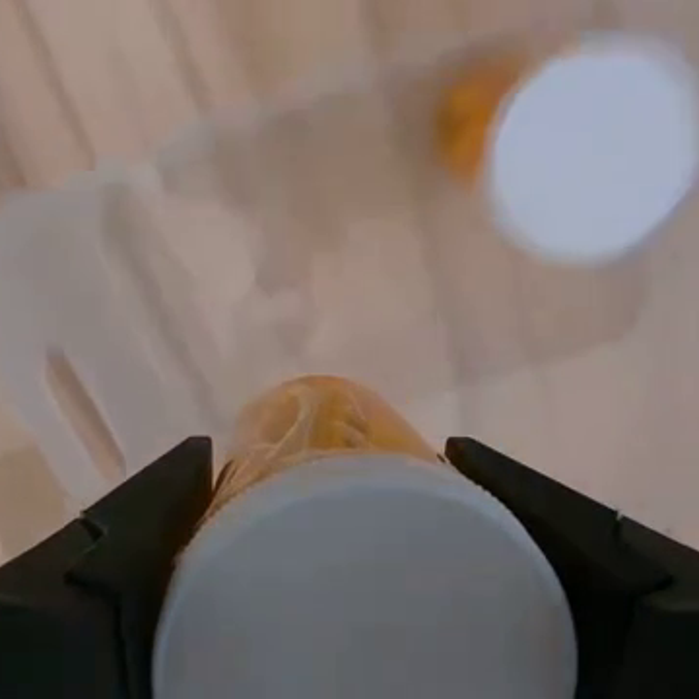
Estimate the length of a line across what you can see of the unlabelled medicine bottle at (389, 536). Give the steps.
Real span ≈ 3.5 cm
Endpoints: (193, 536), (529, 536)
Apparent span = 529 − 193 = 336 px
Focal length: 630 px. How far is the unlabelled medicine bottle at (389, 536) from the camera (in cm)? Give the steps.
Distance from the camera = focal length × real span ÷ apparent span = 630 × 3.5 ÷ 336 = 6.6 cm
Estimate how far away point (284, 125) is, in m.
0.203
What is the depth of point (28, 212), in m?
0.217
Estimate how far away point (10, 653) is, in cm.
4.0
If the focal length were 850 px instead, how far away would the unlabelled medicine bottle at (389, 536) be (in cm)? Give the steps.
Distance from the camera = focal length × real span ÷ apparent span = 850 × 3.5 ÷ 336 = 8.9 cm
